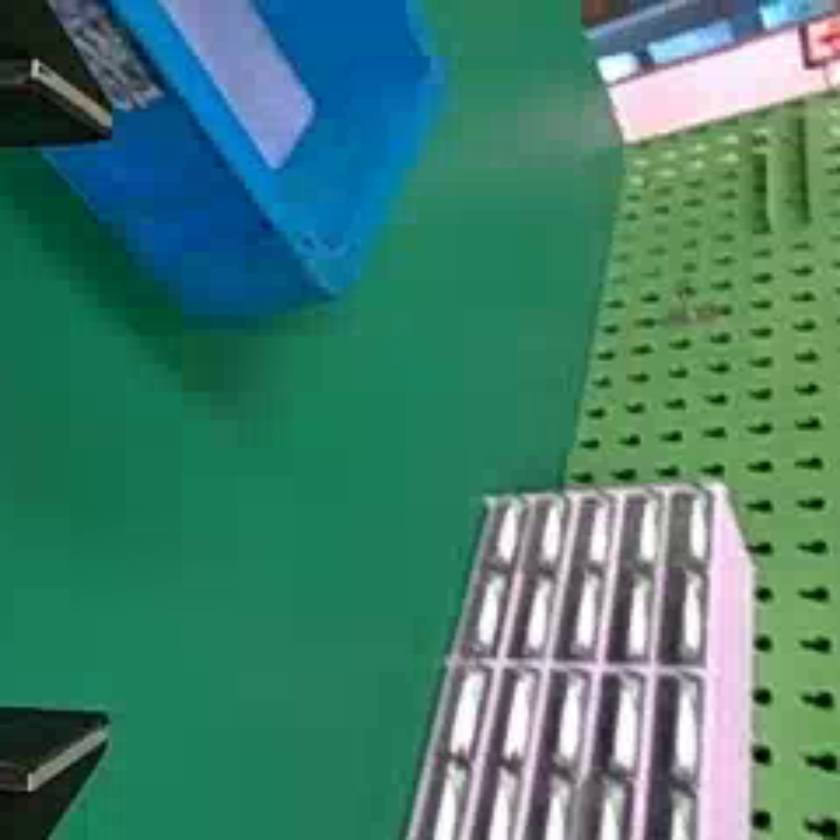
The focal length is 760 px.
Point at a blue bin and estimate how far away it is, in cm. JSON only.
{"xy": [246, 225], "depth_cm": 37.0}
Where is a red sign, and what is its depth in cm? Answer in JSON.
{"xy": [827, 36], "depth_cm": 146.5}
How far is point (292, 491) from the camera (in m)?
0.497
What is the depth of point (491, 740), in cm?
57.3
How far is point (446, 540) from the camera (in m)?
0.659
